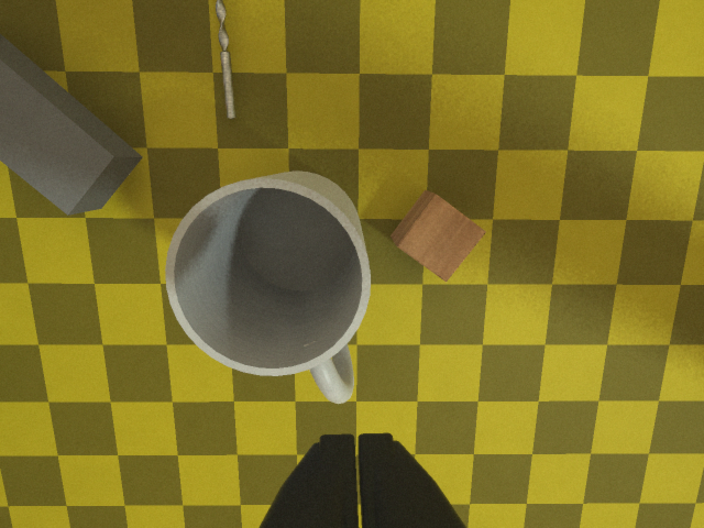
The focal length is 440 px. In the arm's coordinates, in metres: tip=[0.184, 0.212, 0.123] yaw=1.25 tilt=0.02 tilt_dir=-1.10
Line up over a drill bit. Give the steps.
Drill bit: at (226, 63)
Spot straight below the gripper: (350, 272)
Error right in the image ≈ -0.062 m
Error up in the image ≈ 0.113 m
Image right, in the arm's axes = (cos(yaw), sin(yaw)) = (cos(1.25), sin(1.25)) = (0.315, 0.949)
Image up, in the arm's axes = (-sin(yaw), cos(yaw)) = (-0.949, 0.315)
Move = error right × image right + error up × image up = -0.062 × (0.315, 0.949) + 0.113 × (-0.949, 0.315) = (-0.127, -0.023) m
New position = tip + move = (0.184, 0.212) + (-0.127, -0.023) = (0.057, 0.189) m
Distance to move = √((-0.127)² + (-0.023)²) = 0.129 m
Lined up already (within 0.02 m)? 0.129 ≥ 0.02, so no
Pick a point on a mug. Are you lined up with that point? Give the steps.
Mug: at (273, 278)
Spot straight below the gripper: (350, 272)
Error right in the image ≈ -0.045 m
Error up in the image ≈ -0.002 m
Image right, in the arm's axes = (cos(yaw), sin(yaw)) = (cos(1.25), sin(1.25)) = (0.315, 0.949)
Image up, in the arm's axes = (-sin(yaw), cos(yaw)) = (-0.949, 0.315)
Move = error right × image right + error up × image up = -0.045 × (0.315, 0.949) + (-0.002) × (-0.949, 0.315) = (-0.012, -0.043) m
New position = tip + move = (0.184, 0.212) + (-0.012, -0.043) = (0.172, 0.169) m
Distance to move = √((-0.012)² + (-0.043)²) = 0.045 m
Lined up (within 0.02 m)? 0.045 ≥ 0.02, so no
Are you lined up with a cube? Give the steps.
Cube: at (437, 234)
Spot straight below the gripper: (350, 272)
Error right in the image ≈ 0.044 m
Error up in the image ≈ 0.026 m
Image right, in the arm's axes = (cos(yaw), sin(yaw)) = (cos(1.25), sin(1.25)) = (0.315, 0.949)
Image up, in the arm's axes = (-sin(yaw), cos(yaw)) = (-0.949, 0.315)
Move = error right × image right + error up × image up = 0.044 × (0.315, 0.949) + 0.026 × (-0.949, 0.315) = (-0.011, 0.050) m
New position = tip + move = (0.184, 0.212) + (-0.011, 0.050) = (0.173, 0.262) m
Distance to move = √((-0.011)² + 0.050²) = 0.051 m
Lined up (within 0.02 m)? 0.051 ≥ 0.02, so no
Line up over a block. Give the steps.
Block: at (57, 139)
Spot straight below the gripper: (350, 272)
Error right in the image ≈ -0.138 m
Error up in the image ≈ 0.076 m
Image right, in the arm's axes = (cos(yaw), sin(yaw)) = (cos(1.25), sin(1.25)) = (0.315, 0.949)
Image up, in the arm's axes = (-sin(yaw), cos(yaw)) = (-0.949, 0.315)
Move = error right × image right + error up × image up = -0.138 × (0.315, 0.949) + 0.076 × (-0.949, 0.315) = (-0.116, -0.107) m
New position = tip + move = (0.184, 0.212) + (-0.116, -0.107) = (0.068, 0.105) m
Distance to move = √((-0.116)² + (-0.107)²) = 0.158 m
Lined up already (within 0.02 m)? 0.158 ≥ 0.02, so no
